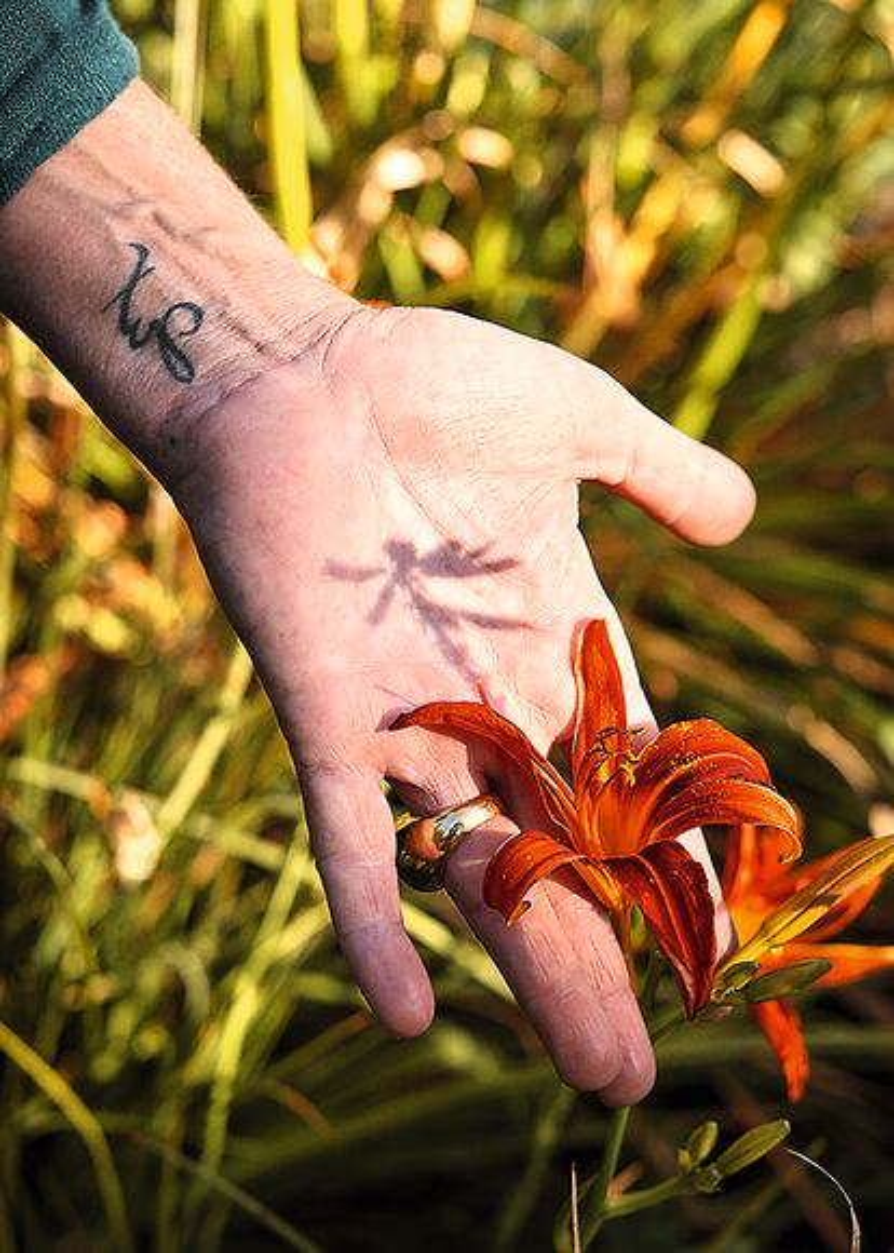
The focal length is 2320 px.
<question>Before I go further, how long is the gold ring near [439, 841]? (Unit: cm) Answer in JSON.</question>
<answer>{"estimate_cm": 2.4}</answer>
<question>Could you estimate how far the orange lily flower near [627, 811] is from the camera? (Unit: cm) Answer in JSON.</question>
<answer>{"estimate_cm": 44.6}</answer>
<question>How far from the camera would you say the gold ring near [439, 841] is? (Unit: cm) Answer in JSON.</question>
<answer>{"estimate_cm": 45.8}</answer>
